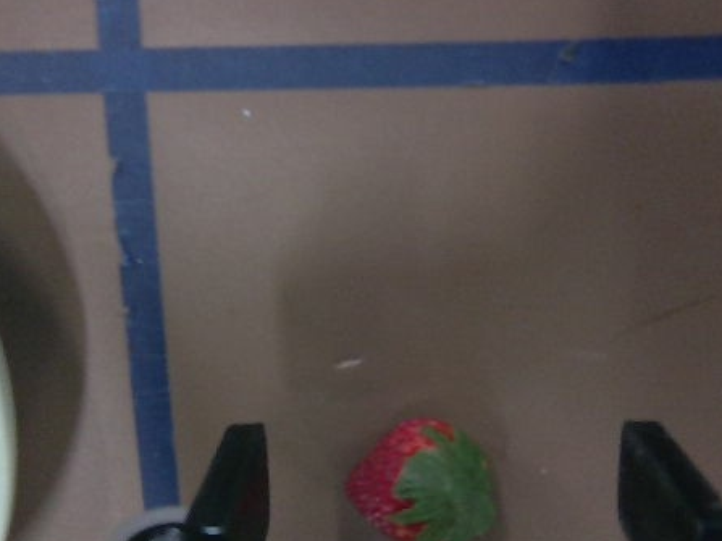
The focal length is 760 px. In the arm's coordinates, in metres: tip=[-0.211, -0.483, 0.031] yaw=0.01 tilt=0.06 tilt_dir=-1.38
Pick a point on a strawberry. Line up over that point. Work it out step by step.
Strawberry: at (420, 486)
Going straight down, the gripper lands at: (435, 390)
Error right in the image ≈ -0.004 m
Error up in the image ≈ -0.022 m
Image right, in the arm's axes = (cos(yaw), sin(yaw)) = (cos(0.01), sin(0.01)) = (1.000, 0.010)
Image up, in the arm's axes = (-sin(yaw), cos(yaw)) = (-0.010, 1.000)
Move = error right · image right + error up · image up = -0.004 · (1.000, 0.010) + (-0.022) · (-0.010, 1.000) = (-0.004, -0.022) m
Goal = tip + move = (-0.211, -0.483) + (-0.004, -0.022) = (-0.215, -0.505) m
Length of the move = √((-0.004)² + (-0.022)²) = 0.022 m
Lined up before moving (within 0.02 m)? 0.022 ≥ 0.02, so no
